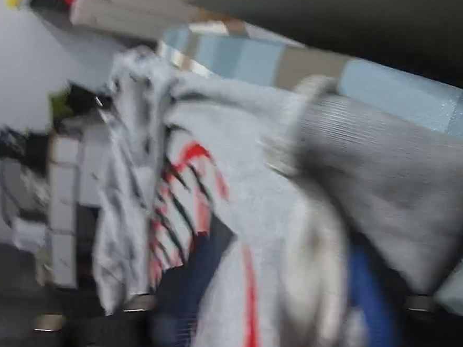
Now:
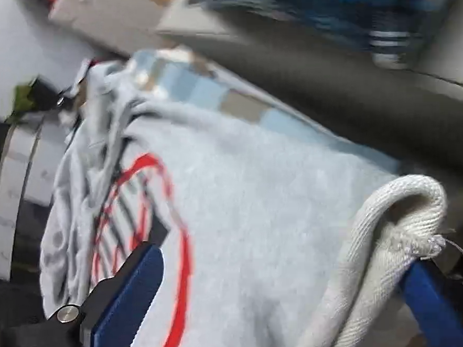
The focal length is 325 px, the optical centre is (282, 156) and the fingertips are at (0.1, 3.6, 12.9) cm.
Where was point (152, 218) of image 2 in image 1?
[211, 217]
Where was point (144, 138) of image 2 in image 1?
[190, 126]
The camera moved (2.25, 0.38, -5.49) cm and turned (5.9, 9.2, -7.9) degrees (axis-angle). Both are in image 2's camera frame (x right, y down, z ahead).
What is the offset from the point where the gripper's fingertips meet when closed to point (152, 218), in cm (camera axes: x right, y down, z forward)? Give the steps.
Match in image 1: (211, 217)
Lens distortion: too large to triangulate
Depth by eye ≈ 28.0 cm
Right of the camera ≈ -12.0 cm
Down from the camera ≈ 5.8 cm
Offset = (right, down, depth) - fingertips = (-12.0, 5.8, 28.0) - (0.1, 3.6, 12.9) = (-12.1, 2.2, 15.1) cm
Between the fingers? no
